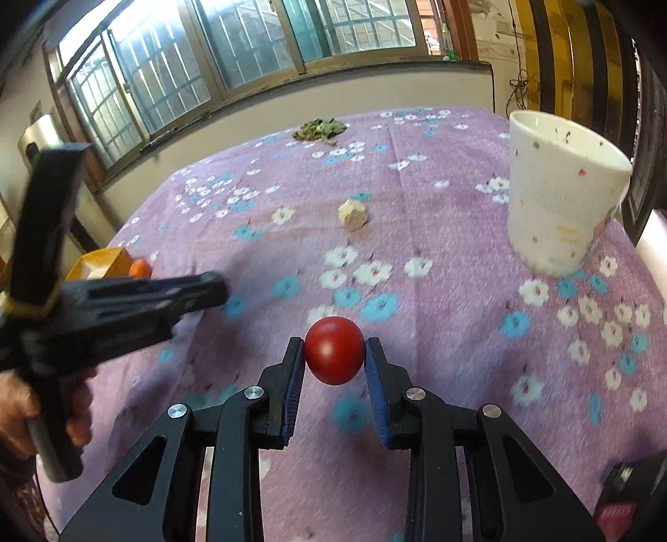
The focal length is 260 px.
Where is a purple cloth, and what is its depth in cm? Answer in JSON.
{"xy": [432, 277], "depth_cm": 17.4}
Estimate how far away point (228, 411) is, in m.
0.065
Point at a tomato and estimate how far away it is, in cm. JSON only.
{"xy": [334, 347], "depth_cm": 10.6}
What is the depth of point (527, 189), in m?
0.123
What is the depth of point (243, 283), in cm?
21.9
